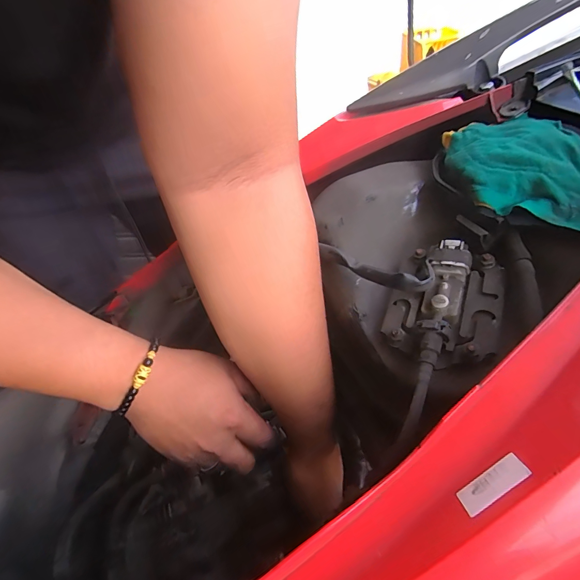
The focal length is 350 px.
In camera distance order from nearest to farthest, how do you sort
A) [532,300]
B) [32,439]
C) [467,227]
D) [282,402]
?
[532,300] → [467,227] → [282,402] → [32,439]

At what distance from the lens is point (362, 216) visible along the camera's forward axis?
0.311 meters

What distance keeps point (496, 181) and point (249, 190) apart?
188 millimetres

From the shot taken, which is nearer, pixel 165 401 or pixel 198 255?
pixel 198 255

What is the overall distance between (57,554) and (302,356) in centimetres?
41.9

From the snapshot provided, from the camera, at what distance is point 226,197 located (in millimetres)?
224

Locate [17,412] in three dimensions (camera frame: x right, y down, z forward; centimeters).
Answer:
(-28.9, 13.0, 38.7)

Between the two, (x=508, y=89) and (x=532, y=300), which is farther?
(x=508, y=89)

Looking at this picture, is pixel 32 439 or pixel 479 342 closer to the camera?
pixel 479 342

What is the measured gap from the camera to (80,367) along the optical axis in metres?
0.265

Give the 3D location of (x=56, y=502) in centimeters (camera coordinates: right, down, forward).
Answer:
(-28.7, 26.1, 44.9)

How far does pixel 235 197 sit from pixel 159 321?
27.8 cm

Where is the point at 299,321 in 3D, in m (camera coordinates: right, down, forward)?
(0.007, 0.023, 0.261)

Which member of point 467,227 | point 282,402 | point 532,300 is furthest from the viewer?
point 282,402

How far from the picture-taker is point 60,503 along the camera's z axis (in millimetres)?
455

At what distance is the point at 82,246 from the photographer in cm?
41.7

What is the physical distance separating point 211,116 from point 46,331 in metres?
0.196

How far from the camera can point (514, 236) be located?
260mm

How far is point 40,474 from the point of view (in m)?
0.421

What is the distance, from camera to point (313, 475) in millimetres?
315

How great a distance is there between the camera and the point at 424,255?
0.287 metres

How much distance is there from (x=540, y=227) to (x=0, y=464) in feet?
1.812

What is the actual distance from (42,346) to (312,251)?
0.667 feet
